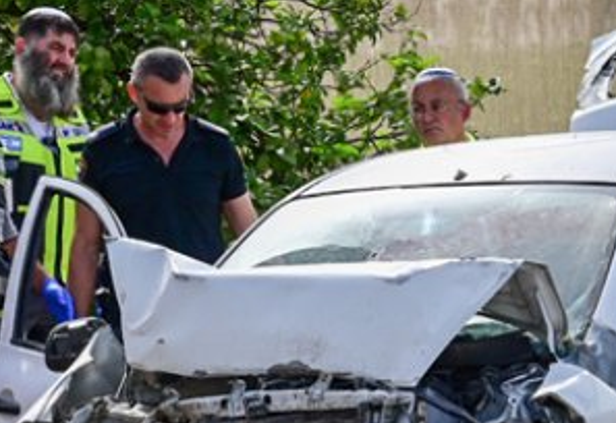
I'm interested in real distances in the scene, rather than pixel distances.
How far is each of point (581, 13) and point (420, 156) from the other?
17046 mm

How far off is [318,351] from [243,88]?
9442 mm

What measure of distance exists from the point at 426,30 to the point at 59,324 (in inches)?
665

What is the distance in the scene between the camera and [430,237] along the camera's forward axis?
17.2 m

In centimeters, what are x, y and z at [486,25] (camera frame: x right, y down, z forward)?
(108, -113, 3516)

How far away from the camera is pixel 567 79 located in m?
35.3

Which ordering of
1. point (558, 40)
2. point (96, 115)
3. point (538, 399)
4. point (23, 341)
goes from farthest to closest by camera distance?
point (558, 40)
point (96, 115)
point (23, 341)
point (538, 399)

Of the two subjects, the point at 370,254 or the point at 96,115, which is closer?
the point at 370,254

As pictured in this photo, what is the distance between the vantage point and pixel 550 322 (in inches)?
625

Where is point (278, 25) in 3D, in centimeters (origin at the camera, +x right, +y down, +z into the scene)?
(-13, -82, 2564)

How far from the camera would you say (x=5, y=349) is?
18.5 metres

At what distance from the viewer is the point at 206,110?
2460 cm

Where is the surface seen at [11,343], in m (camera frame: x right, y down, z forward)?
(-0.94, 0.42, 18.48)

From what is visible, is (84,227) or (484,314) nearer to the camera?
(484,314)

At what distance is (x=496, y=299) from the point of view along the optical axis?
52.4 feet

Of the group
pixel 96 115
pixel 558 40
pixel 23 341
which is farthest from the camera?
pixel 558 40

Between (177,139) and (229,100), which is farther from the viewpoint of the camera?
(229,100)

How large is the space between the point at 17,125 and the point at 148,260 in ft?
12.9

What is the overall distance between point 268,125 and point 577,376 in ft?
30.9

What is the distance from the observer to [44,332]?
62.5 feet

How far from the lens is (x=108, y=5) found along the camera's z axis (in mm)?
24311

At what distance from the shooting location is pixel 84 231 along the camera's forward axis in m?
19.4

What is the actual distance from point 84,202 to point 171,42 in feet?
19.5
